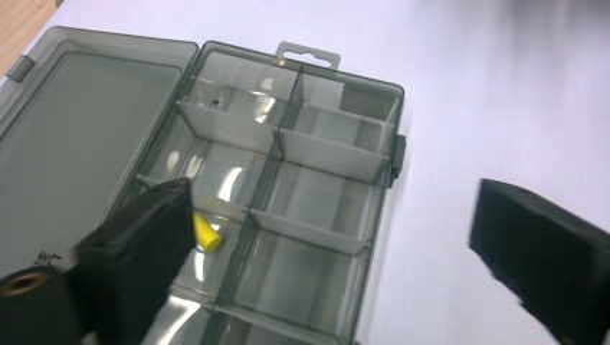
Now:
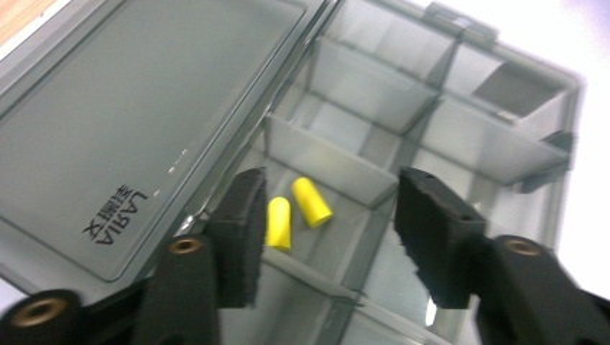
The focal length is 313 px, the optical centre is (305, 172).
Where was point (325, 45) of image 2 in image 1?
[186, 105]
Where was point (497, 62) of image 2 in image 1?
[341, 84]
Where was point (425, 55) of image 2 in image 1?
[288, 87]
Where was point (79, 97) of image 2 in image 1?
[3, 182]
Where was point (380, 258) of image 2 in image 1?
[268, 267]
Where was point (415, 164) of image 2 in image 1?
[298, 179]
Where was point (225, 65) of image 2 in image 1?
[124, 129]
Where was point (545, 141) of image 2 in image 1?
[386, 144]
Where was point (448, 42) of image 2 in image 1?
[295, 76]
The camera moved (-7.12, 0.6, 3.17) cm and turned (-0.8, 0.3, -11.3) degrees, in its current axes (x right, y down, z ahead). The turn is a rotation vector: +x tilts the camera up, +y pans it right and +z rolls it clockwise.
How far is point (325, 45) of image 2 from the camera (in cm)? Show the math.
Same point in image 1: (186, 105)
Lens distortion: small
With the camera's turn undone = (186, 105) rotated by (0.8, -0.3, 11.3) degrees = (200, 78)
Parallax in x = 200 − 325 = -125 px
Pixels from centre = 200 − 305 = -105 px
Depth = (focal length × move right − pixels from centre × move ahead) ÷ parallax = (313 × (-7.12) − (-105) × 3.17) ÷ (-125) = (-2228.56 − (-332.85)) ÷ (-125) = -1895.71 ÷ (-125) = 15.2 cm
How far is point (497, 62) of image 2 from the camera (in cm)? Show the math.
Same point in image 1: (341, 84)
Lens distortion: small
With the camera's turn undone = (341, 84) rotated by (0.8, -0.3, 11.3) degrees = (357, 88)
Parallax in x = 357 − 497 = -140 px
Pixels from centre = 357 − 305 = 52 px
Depth = (focal length × move right − pixels from centre × move ahead) ÷ parallax = (313 × (-7.12) − 52 × 3.17) ÷ (-140) = (-2228.56 − 164.84) ÷ (-140) = -2393.4 ÷ (-140) = 17.1 cm
